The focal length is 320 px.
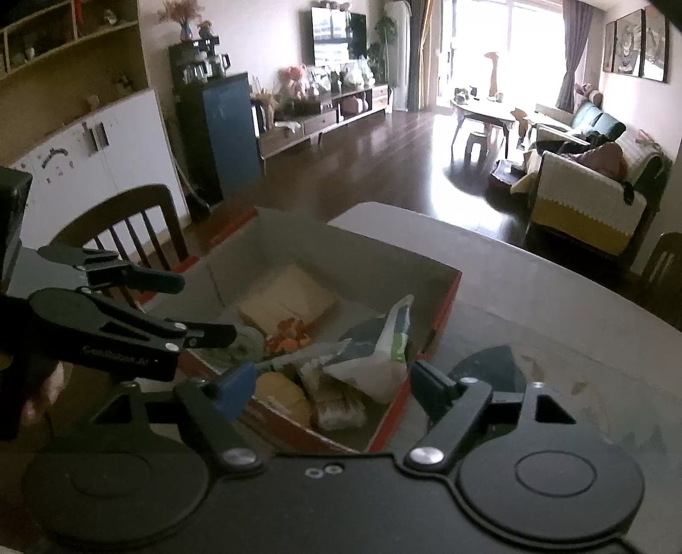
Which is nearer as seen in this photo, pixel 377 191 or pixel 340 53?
pixel 377 191

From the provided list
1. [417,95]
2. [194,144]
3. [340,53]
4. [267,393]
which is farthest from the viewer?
[417,95]

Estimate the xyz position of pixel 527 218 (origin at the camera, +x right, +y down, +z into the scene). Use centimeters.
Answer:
(138.4, -53.1, 194.9)

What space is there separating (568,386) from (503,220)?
1.956m

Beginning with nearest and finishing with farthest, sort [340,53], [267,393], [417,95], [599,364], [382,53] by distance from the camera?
[267,393] < [599,364] < [340,53] < [382,53] < [417,95]

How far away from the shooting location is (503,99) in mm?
3210

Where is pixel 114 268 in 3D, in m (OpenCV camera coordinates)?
(-0.165, -0.018, 0.195)

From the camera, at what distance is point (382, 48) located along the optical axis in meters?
3.223

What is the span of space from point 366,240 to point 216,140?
6.449 ft

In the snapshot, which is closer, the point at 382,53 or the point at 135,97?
the point at 135,97

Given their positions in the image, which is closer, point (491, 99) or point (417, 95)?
point (491, 99)

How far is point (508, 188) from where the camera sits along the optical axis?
2070 mm

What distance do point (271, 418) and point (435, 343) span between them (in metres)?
0.170

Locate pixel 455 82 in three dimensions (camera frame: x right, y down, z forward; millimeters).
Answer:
(1709, -2991, 3576)

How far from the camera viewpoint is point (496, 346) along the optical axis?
36.1 cm

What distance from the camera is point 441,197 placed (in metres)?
2.173

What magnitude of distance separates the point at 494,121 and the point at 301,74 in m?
1.914

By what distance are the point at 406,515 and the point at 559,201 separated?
1928 millimetres

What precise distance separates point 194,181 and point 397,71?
323.8 cm

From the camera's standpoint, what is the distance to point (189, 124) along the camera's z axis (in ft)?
5.998

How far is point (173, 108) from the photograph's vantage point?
1.778 m

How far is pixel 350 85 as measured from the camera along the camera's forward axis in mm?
3045

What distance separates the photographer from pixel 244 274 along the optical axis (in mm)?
433
